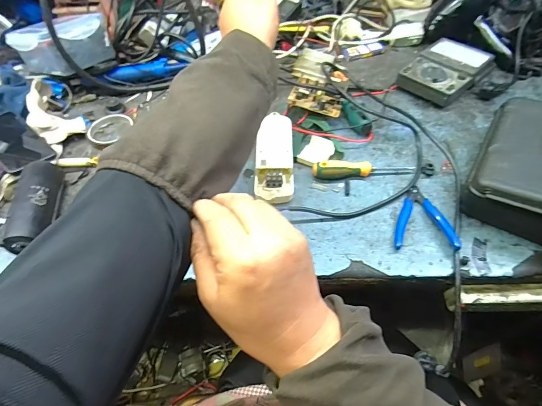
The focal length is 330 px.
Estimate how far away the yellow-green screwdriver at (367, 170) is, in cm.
53.0
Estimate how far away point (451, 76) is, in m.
0.64
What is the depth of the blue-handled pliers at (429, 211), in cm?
47.9
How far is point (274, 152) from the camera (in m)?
0.54
